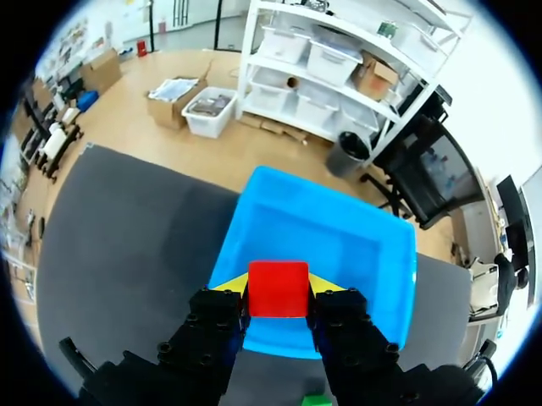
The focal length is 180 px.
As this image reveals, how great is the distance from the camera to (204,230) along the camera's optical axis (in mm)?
208

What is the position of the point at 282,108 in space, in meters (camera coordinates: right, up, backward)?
(0.028, 0.725, -1.178)

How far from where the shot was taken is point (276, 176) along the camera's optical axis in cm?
18.1

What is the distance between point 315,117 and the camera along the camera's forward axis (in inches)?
44.80

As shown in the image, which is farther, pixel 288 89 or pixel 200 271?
pixel 288 89

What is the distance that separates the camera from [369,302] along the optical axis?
0.21 metres

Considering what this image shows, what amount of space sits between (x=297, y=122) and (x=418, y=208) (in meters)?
1.00

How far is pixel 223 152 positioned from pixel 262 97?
1.569 ft

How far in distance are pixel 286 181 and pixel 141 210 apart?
20.0cm

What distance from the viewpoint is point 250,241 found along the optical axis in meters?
0.21

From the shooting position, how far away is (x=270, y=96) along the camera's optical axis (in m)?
1.06

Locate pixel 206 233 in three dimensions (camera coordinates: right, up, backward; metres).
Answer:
(-0.090, -0.033, -0.207)

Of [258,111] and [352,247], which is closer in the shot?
[352,247]

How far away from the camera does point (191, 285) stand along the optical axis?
0.18 meters

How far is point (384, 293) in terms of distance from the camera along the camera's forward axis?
0.654ft

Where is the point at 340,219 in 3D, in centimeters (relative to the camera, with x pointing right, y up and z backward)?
(8.1, -1.6, -22.2)

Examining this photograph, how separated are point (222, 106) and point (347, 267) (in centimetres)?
133.4

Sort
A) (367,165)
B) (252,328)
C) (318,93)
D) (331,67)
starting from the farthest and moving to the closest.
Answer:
(367,165) > (318,93) > (331,67) > (252,328)

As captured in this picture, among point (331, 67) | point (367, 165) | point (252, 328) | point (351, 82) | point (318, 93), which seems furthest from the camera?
point (367, 165)

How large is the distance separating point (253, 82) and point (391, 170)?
1.03 metres

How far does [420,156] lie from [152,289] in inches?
44.14

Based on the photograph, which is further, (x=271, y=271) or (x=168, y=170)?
(x=168, y=170)

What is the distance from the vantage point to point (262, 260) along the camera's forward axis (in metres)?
0.21
